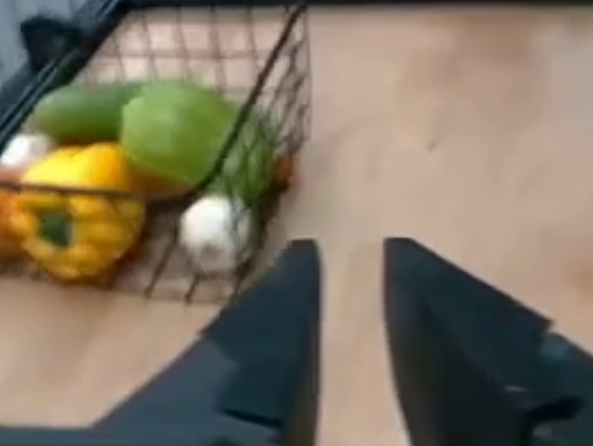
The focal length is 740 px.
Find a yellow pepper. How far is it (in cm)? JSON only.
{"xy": [80, 229], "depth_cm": 45.0}
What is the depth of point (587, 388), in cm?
6.3
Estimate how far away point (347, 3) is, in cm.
69.3
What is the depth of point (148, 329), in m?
0.44
